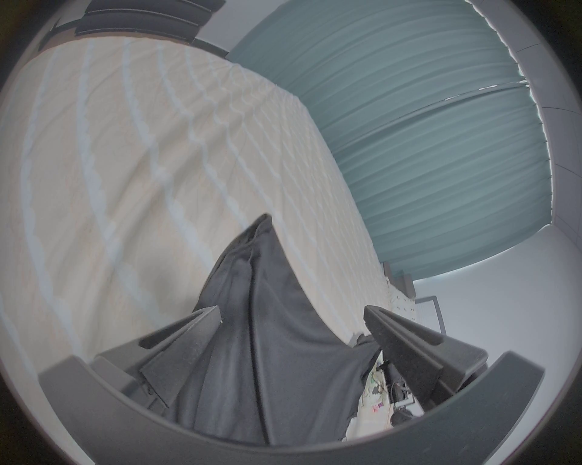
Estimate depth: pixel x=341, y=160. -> 129.7 cm
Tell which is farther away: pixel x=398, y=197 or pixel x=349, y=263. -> Pixel x=398, y=197
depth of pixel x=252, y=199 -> 25.3 cm
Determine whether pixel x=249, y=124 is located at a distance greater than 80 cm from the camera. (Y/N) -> N
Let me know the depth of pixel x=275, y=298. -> 21.6 cm
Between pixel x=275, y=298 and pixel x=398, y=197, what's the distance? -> 148.8 cm
